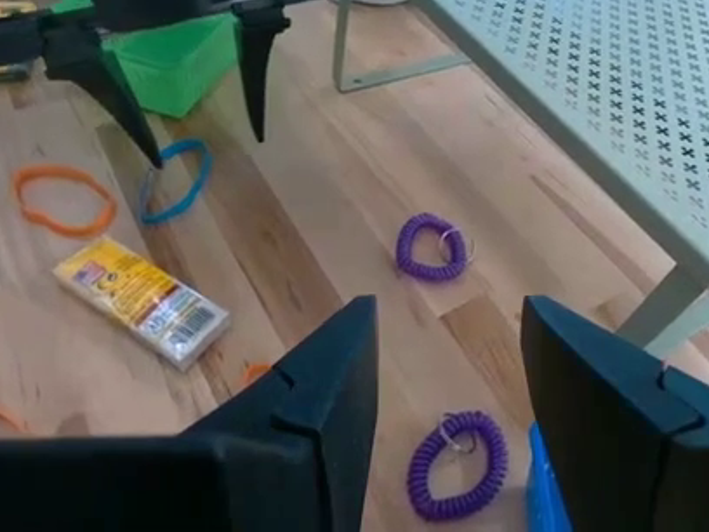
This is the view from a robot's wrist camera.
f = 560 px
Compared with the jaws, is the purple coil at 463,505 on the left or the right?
Right
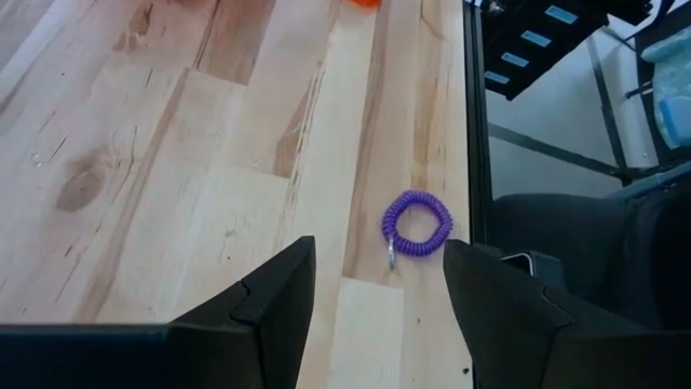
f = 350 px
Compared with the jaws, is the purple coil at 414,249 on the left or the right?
Right
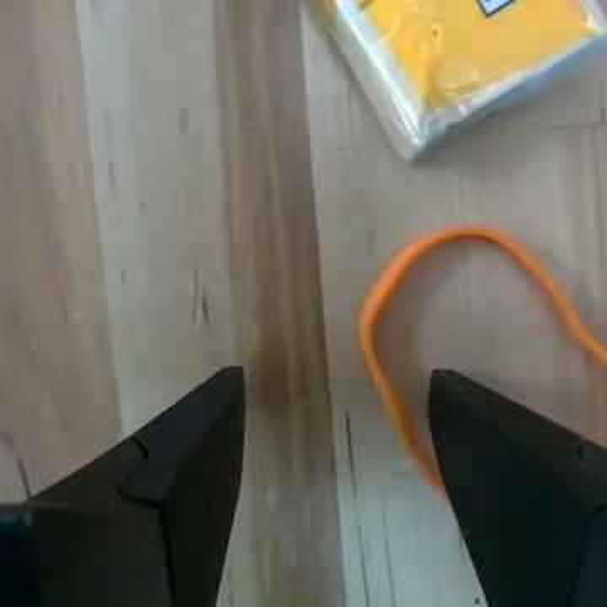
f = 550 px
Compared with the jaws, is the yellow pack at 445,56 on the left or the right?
Right
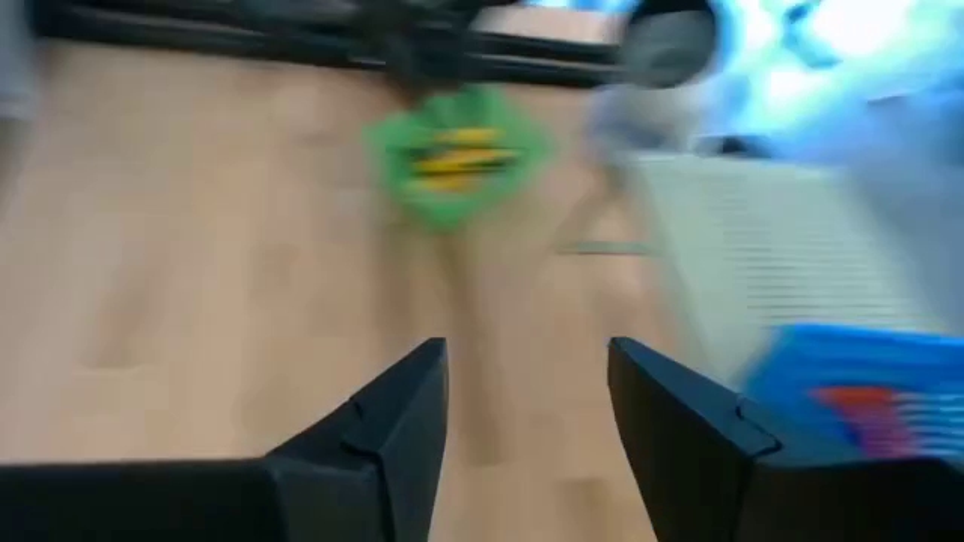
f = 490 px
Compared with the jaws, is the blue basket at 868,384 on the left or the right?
Right
